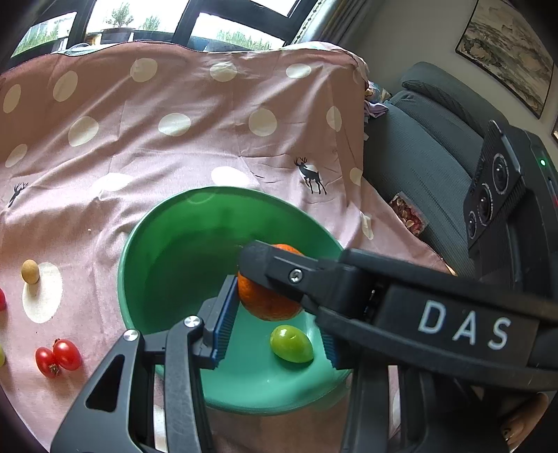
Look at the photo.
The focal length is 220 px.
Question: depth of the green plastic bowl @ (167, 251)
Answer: Approx. 19.2 cm

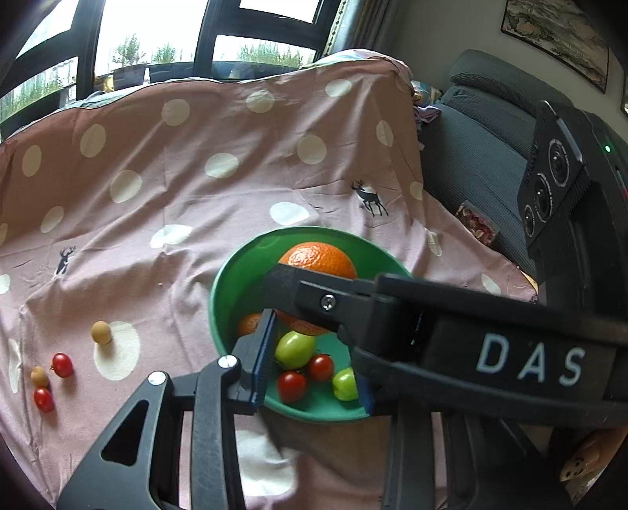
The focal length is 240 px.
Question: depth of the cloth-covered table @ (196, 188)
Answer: Approx. 38.6 cm

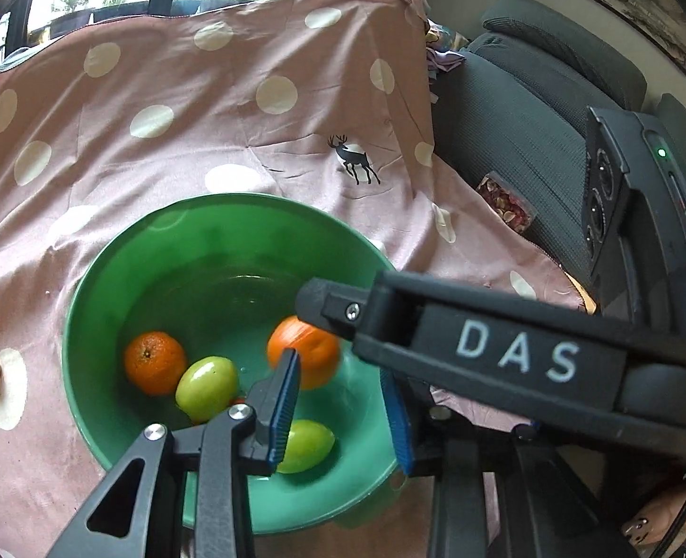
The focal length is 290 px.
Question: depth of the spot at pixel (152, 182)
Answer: Approx. 27.2 cm

